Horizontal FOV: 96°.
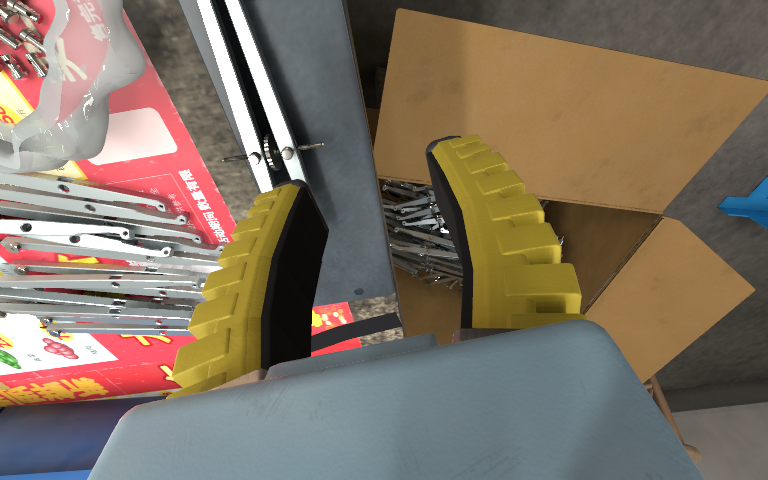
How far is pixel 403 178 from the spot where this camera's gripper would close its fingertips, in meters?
0.234

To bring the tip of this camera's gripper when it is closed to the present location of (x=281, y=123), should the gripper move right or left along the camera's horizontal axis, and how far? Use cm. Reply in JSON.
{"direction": "left", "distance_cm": 4.7}

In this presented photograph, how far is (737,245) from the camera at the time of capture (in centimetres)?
128.9

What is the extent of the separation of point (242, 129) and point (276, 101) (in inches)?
0.92

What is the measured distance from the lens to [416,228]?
524mm

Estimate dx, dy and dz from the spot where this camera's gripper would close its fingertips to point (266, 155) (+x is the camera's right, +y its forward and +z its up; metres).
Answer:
(-0.056, 0.037, 0.026)

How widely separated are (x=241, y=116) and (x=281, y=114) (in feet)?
0.065

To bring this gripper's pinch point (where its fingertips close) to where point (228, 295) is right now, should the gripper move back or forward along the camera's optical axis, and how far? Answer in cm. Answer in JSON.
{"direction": "back", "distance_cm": 4.8}

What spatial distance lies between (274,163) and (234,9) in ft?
0.220

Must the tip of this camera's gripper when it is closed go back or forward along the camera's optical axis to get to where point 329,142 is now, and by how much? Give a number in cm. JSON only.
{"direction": "forward", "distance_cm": 5.3}

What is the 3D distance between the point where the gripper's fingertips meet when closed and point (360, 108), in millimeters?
67

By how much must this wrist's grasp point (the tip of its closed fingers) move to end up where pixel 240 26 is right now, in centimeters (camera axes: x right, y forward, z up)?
(-5.8, 1.0, 7.5)

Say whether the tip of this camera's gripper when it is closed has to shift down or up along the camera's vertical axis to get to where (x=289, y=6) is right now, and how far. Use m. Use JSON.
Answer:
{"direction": "up", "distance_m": 0.086}

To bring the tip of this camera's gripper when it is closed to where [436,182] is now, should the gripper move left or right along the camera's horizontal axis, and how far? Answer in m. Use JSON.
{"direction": "right", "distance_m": 0.023}

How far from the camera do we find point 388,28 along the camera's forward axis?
31.47 inches

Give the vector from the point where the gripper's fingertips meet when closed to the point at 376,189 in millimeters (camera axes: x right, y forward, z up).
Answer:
(0, 73, 14)

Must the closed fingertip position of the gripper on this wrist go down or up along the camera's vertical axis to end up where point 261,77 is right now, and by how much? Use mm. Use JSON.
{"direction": "up", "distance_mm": 58}

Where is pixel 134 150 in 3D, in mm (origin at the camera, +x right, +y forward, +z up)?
(-139, 192, 50)

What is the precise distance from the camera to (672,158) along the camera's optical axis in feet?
1.191

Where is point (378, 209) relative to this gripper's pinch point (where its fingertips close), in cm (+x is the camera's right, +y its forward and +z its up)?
(0.1, 8.2, 0.2)
